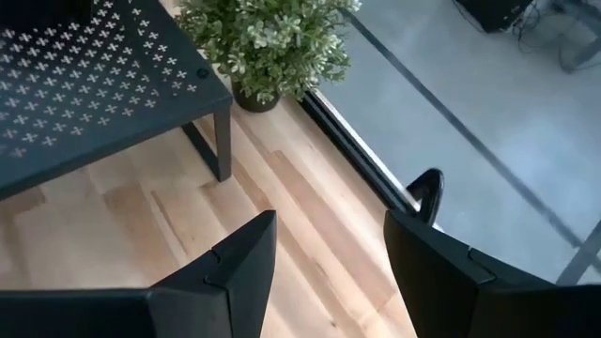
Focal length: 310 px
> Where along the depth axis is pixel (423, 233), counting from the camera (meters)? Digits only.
0.084
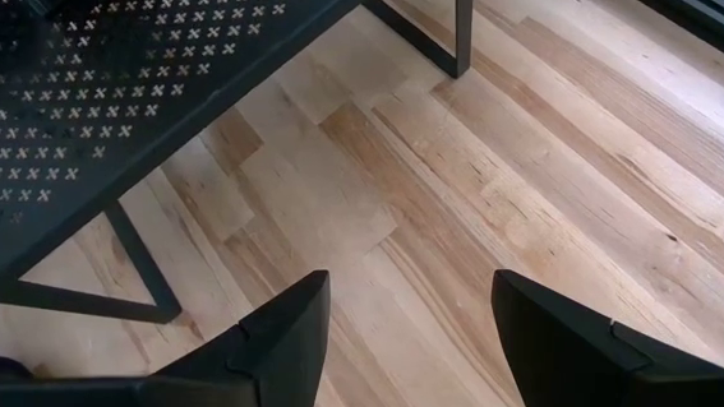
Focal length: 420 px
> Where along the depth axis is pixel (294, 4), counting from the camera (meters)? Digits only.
0.211
